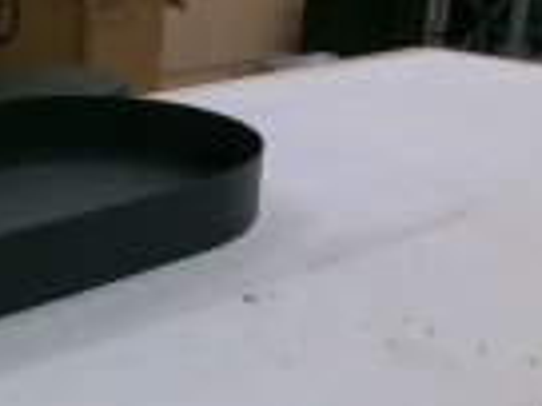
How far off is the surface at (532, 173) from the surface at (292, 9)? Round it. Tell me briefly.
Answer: They're about 3.24 metres apart.
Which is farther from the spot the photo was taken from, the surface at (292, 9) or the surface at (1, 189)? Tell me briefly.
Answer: Looks like the surface at (292, 9).
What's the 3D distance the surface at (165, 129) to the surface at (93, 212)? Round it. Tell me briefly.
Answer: 0.16 metres
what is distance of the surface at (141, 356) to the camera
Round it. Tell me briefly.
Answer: Roughly 0.26 metres from the viewpoint.
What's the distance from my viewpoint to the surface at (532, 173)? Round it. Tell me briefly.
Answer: 0.47 metres, roughly.
